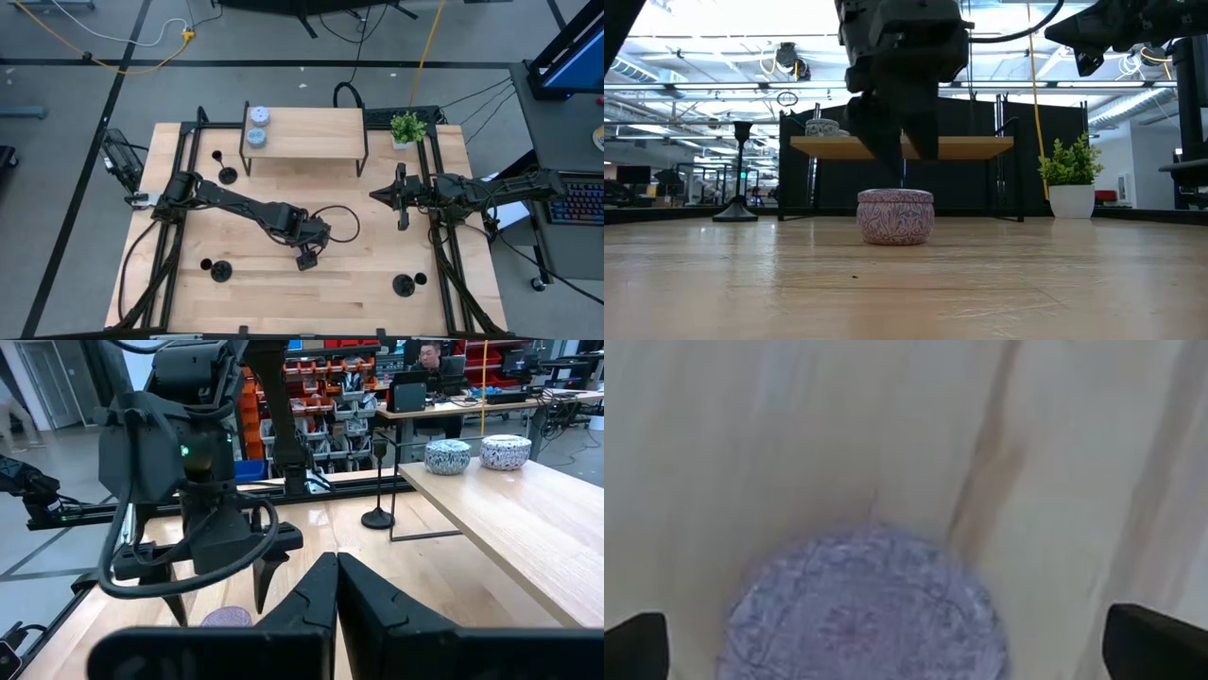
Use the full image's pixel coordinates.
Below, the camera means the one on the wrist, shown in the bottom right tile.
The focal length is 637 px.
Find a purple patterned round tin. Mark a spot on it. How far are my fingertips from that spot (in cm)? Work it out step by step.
Where the fingertips would meet: at (881, 631), depth ≈ 11.0 cm
Purple patterned round tin: at (867, 664), depth ≈ 12.7 cm
Ahead = object depth - fingertip depth = 12.7 - 11.0 = 1.7 cm
Right of the fingertips ≈ -0.1 cm
Down from the fingertips ≈ 1.0 cm
Total distance = sqrt(ahead^2 + right^2 + down^2) = sqrt(1.7^2 + (-0.1)^2 + 1.0^2) = 2.0 cm
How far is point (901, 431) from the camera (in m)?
0.16
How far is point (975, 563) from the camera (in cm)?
16.9
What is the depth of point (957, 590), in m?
0.13
